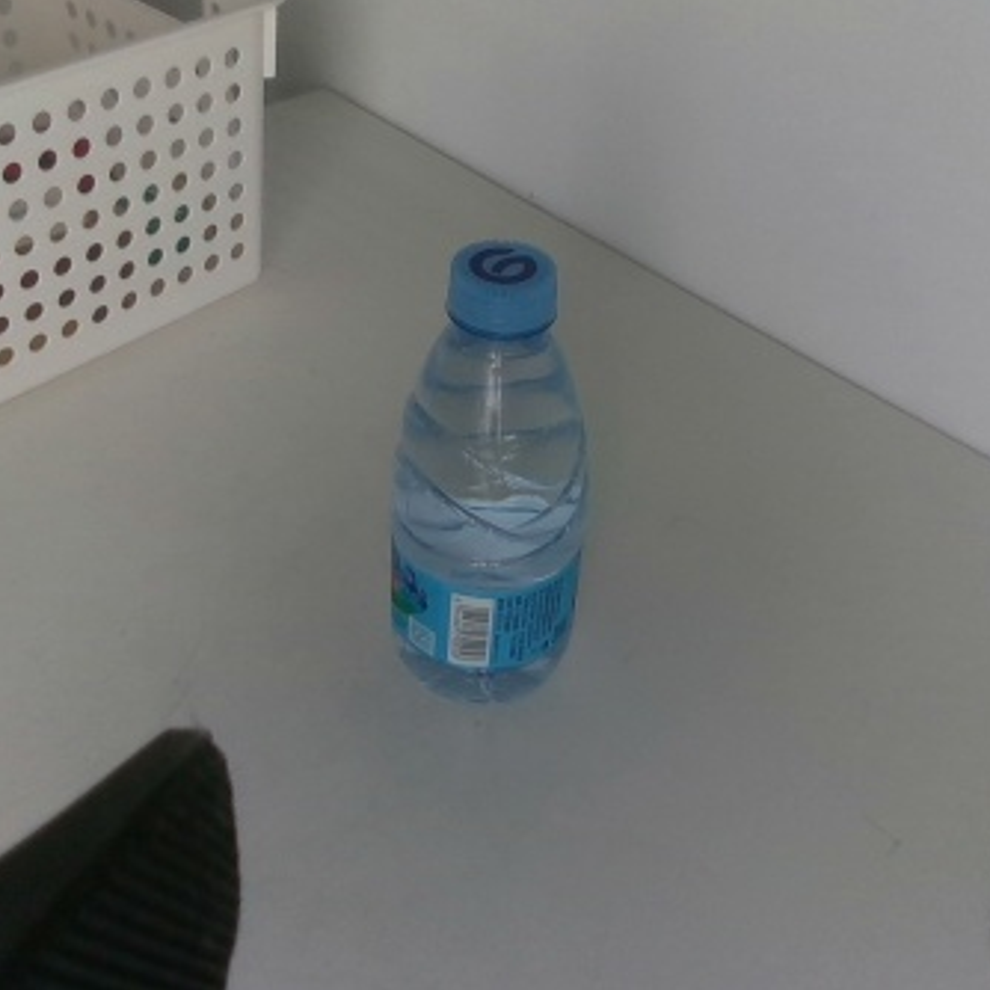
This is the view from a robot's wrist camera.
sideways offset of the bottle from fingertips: left: 0.027 m
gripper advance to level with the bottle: 0.280 m
